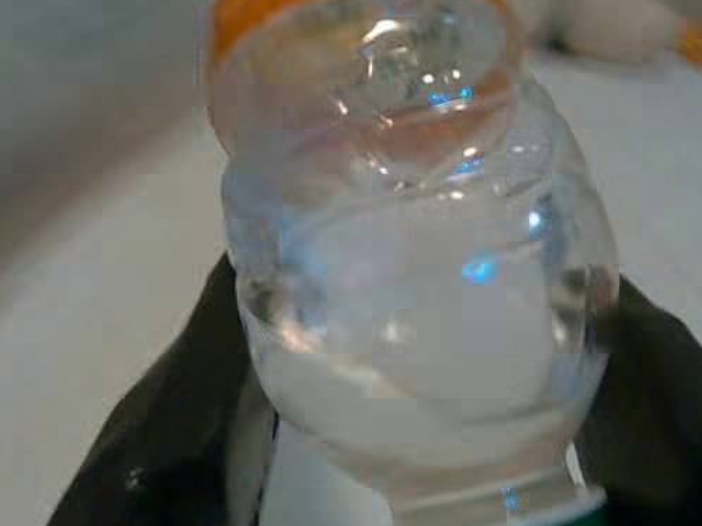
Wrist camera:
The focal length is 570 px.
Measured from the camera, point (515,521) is 63mm away.
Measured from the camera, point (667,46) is 922mm away.
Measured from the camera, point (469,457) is 65mm away.
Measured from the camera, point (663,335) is 68mm away.
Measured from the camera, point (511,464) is 64mm away.
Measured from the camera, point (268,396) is 72mm away.
